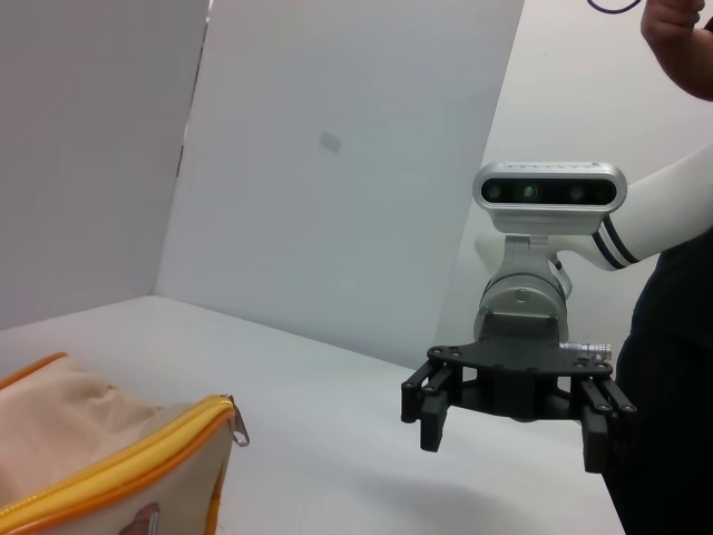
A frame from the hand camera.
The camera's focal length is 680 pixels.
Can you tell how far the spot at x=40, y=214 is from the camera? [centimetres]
The depth is 68.3 cm.
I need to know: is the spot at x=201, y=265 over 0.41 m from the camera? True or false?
true
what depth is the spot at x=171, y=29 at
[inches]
The camera is 32.6 in from the spot at x=171, y=29.
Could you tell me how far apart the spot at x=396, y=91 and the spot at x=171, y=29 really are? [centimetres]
It comes to 28.8 cm.
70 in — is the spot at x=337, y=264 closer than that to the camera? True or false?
true
